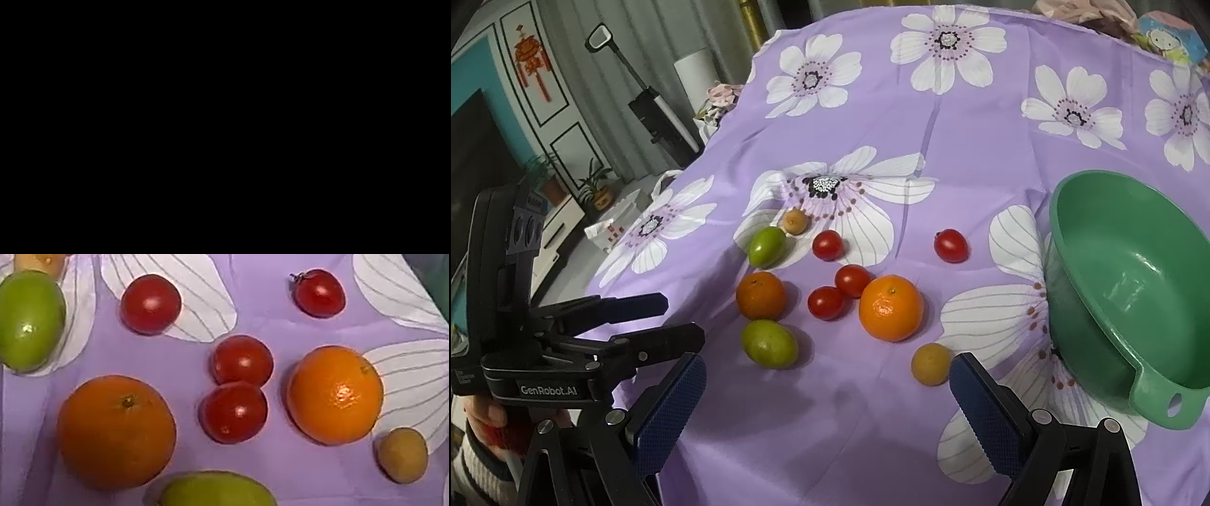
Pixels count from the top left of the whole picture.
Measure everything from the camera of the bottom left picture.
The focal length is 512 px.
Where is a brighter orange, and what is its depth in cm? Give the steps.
Location: (336, 394)
Edge pixels: (300, 431), (369, 362)
Size in the image = sqrt((369 - 300)**2 + (431 - 362)**2) = 98 px
Physical size ~ 4.5 cm
Distance from the camera = focal length * physical size / size in the image = 512 * 4.5 / 98 = 23.5 cm
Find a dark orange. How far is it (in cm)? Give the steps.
Location: (115, 432)
Edge pixels: (56, 433), (175, 433)
Size in the image = 175 - 56 = 119 px
Physical size ~ 4.2 cm
Distance from the camera = focal length * physical size / size in the image = 512 * 4.2 / 119 = 18.1 cm
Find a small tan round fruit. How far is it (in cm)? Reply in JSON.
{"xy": [41, 255], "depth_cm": 23.1}
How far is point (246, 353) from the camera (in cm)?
23.1
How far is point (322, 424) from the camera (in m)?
0.221
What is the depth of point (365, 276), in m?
0.311
